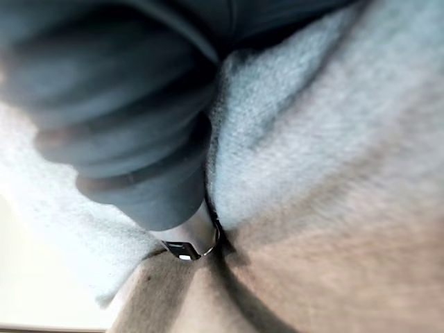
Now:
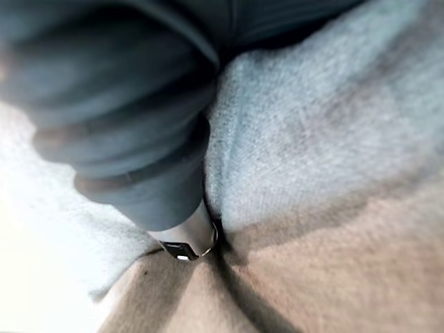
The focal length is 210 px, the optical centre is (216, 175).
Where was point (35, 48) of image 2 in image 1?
on the gripper
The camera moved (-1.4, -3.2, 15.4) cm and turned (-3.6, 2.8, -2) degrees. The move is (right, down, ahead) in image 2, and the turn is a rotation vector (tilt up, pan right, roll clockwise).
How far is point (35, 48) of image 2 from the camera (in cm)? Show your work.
Same point in image 1: it moves with the camera, so can't triangulate
Estimated depth ≈ 3.0 cm
